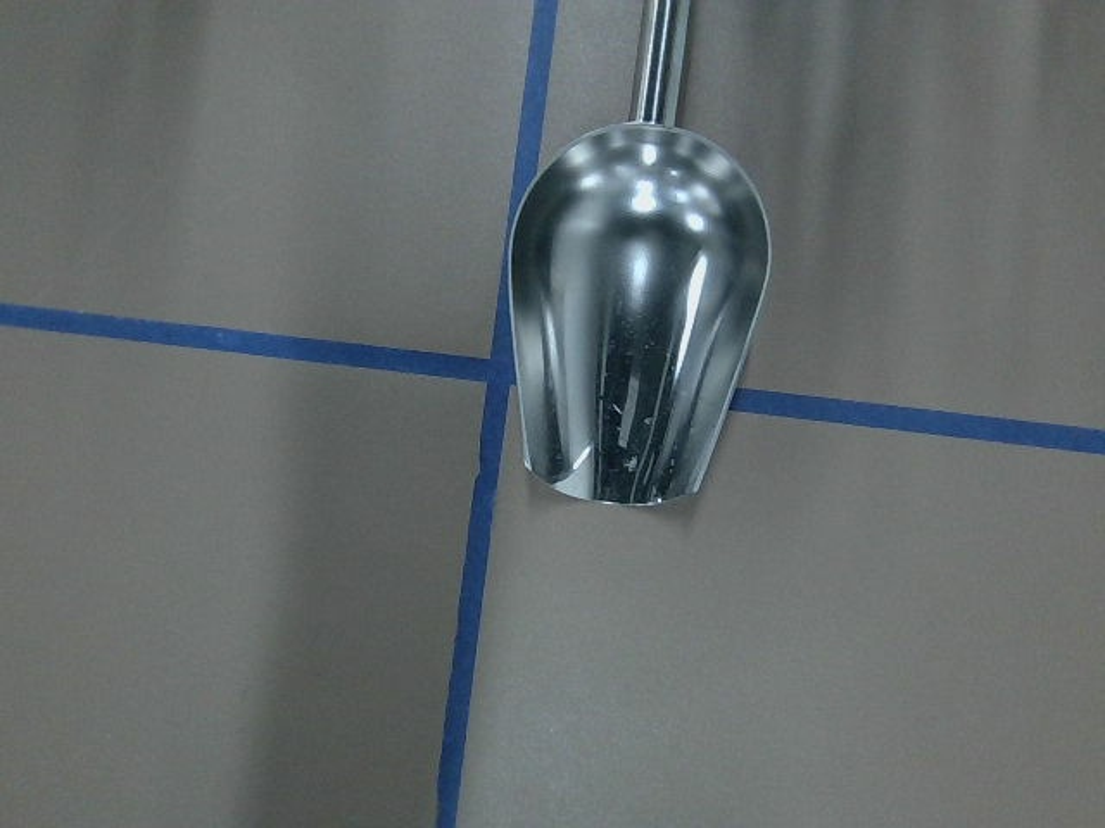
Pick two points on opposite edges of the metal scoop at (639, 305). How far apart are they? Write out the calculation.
Actual size ≈ 18.0 cm
Edge pixels: (639, 38), (639, 504)
Size in pixels = 504 - 38 = 466 px
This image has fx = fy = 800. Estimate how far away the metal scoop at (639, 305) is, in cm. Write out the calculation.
Depth = focal length * actual size / size in pixels = 800 * 18.0 / 466 = 30.9 cm
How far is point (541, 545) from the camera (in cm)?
33.9
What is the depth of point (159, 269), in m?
0.351
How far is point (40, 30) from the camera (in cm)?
35.7
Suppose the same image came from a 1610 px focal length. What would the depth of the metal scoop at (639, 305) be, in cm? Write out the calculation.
Depth = focal length * actual size / size in pixels = 1610 * 18.0 / 466 = 62.2 cm
